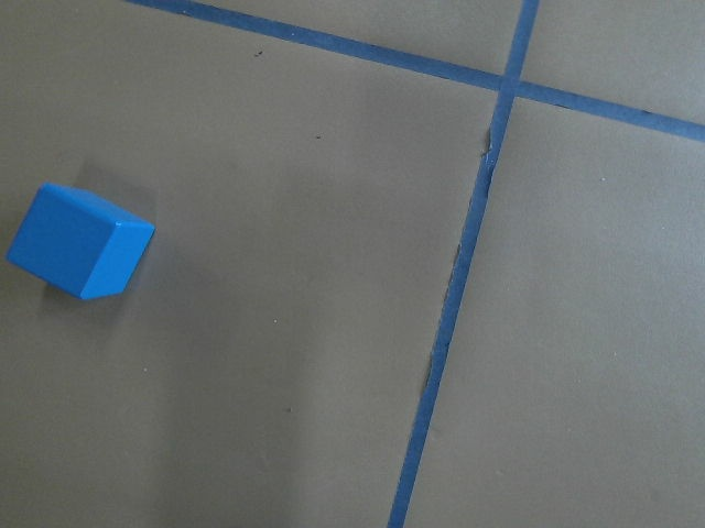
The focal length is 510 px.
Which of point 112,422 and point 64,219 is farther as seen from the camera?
point 112,422

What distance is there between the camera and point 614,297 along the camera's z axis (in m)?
0.326

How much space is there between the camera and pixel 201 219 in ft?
1.079

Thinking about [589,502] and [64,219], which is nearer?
[64,219]

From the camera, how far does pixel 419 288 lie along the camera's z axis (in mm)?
328

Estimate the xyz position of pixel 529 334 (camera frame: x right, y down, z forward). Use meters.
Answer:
(0.114, 0.047, 0.328)

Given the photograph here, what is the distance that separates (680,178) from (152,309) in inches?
13.75

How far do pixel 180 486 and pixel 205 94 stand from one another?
25.8 cm

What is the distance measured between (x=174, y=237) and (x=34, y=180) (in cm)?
9.9

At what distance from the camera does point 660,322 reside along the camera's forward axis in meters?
0.326

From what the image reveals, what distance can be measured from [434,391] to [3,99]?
0.338 metres

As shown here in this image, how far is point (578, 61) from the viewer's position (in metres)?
0.320

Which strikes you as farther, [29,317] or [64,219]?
[29,317]

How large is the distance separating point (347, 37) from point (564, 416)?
28.1cm

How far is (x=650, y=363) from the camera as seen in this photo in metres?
0.327

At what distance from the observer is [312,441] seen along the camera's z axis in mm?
333

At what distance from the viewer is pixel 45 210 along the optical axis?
0.910ft

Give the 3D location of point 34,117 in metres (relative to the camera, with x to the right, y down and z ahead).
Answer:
(-0.206, -0.094, 0.328)

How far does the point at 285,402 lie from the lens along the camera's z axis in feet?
1.090

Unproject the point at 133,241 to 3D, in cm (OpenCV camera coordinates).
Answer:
(-13.2, -1.2, 30.7)

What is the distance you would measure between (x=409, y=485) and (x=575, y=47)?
301mm
